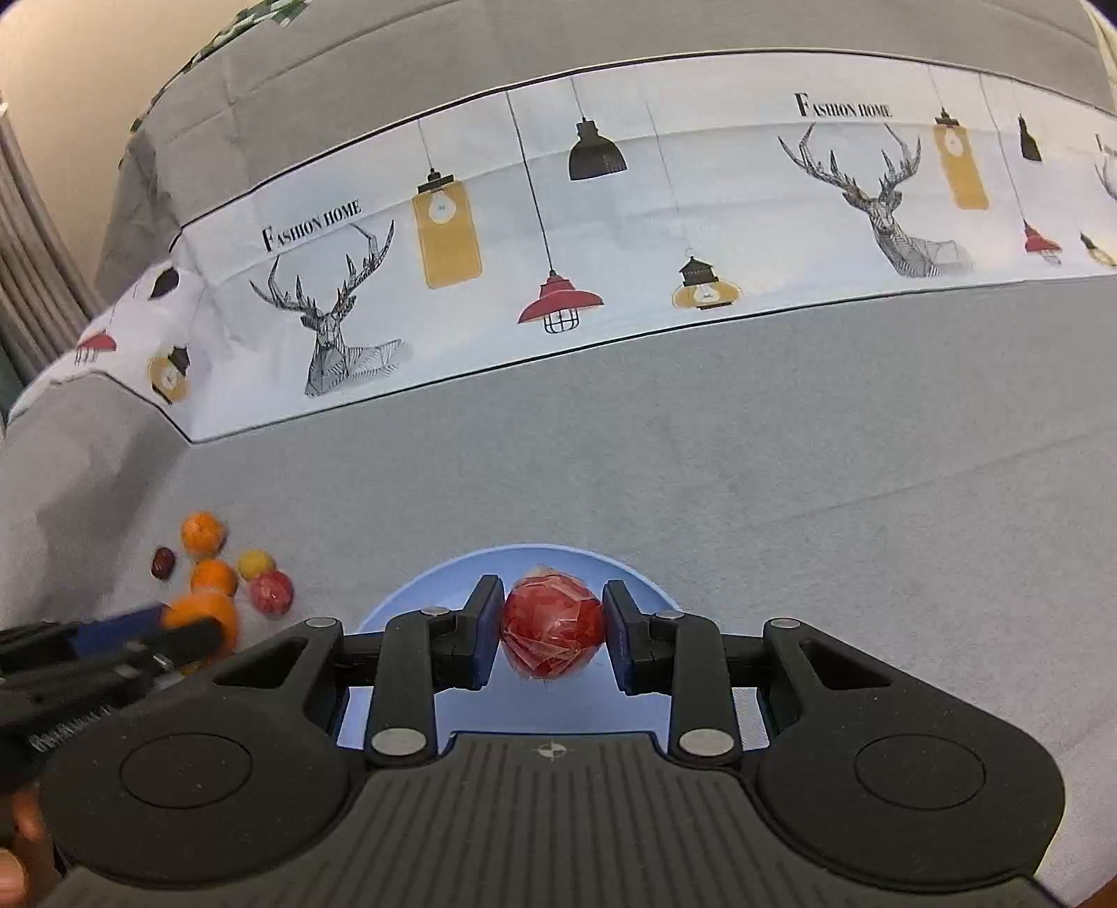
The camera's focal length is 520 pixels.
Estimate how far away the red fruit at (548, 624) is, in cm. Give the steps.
True span ≈ 2.8 cm
Edges: (511, 663), (586, 587)
Span in pixels = sqrt((586 - 511)^2 + (663 - 587)^2) = 107 px
Distance from the camera = focal length * true span / span in pixels = 520 * 2.8 / 107 = 13.6 cm
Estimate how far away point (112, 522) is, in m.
0.36
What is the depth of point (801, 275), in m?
0.43
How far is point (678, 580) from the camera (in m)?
0.27
